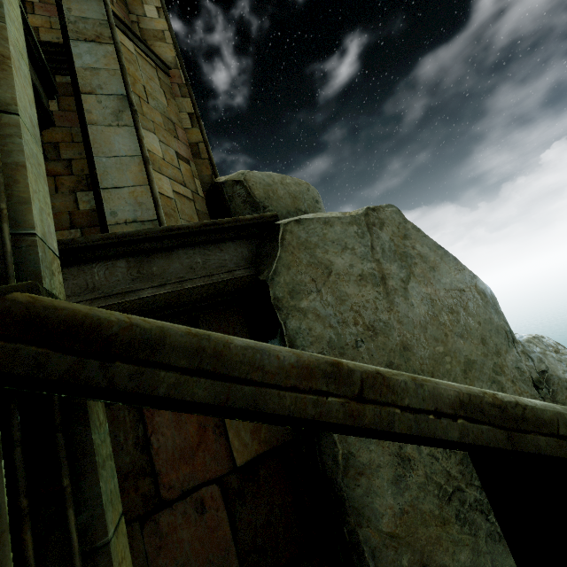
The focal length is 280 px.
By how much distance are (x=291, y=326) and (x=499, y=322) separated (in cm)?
328

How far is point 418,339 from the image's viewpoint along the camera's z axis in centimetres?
366

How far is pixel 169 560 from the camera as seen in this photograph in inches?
112

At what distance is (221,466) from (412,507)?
7.05ft

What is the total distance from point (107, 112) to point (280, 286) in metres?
3.84

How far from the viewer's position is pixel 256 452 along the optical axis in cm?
340

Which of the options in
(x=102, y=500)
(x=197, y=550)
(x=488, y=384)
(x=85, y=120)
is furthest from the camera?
(x=85, y=120)

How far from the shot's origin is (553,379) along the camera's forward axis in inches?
162

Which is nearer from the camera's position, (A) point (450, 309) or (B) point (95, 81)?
(A) point (450, 309)

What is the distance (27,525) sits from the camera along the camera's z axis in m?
0.77

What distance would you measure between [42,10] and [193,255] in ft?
18.7

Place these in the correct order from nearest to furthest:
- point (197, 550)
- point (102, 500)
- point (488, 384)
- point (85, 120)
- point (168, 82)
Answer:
1. point (102, 500)
2. point (197, 550)
3. point (488, 384)
4. point (85, 120)
5. point (168, 82)

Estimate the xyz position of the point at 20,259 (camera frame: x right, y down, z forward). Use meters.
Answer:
(-0.97, -0.09, 1.05)

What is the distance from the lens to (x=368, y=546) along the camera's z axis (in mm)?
2959

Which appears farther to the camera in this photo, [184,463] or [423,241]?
[423,241]

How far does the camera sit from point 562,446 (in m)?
1.17

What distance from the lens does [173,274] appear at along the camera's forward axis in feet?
12.5

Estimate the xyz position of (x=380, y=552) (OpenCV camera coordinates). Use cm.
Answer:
(101, 280, 295)

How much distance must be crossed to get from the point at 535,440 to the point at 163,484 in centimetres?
333

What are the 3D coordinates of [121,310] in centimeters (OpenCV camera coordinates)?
(-186, 31, 326)

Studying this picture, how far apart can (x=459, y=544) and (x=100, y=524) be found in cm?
392

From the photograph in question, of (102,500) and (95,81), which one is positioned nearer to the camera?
(102,500)

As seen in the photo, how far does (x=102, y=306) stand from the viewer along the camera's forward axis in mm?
3211
